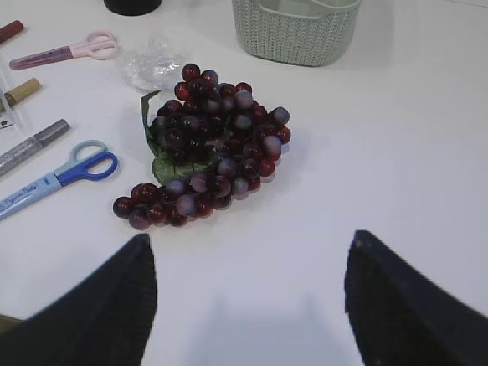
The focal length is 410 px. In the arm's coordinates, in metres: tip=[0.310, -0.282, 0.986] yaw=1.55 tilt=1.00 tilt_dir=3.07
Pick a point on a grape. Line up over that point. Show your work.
Grape: pixel (209, 157)
Going straight down, the gripper lands at: (221, 352)
Gap right in the picture ≈ -0.017 m
Gap up in the picture ≈ 0.172 m
Picture right, in the arm's axes = (cos(yaw), sin(yaw)) = (cos(1.55), sin(1.55)) = (0.021, 1.000)
Picture up, in the arm's axes = (-sin(yaw), cos(yaw)) = (-1.000, 0.021)
Move = gap right × picture right + gap up × picture up = -0.017 × (0.021, 1.000) + 0.172 × (-1.000, 0.021) = (-0.172, -0.013) m
Target = tip + move = (0.310, -0.282) + (-0.172, -0.013) = (0.138, -0.295) m
Length of the move = √((-0.172)² + (-0.013)²) = 0.172 m
Lined up before moving (within 0.02 m)? 0.172 ≥ 0.02, so no
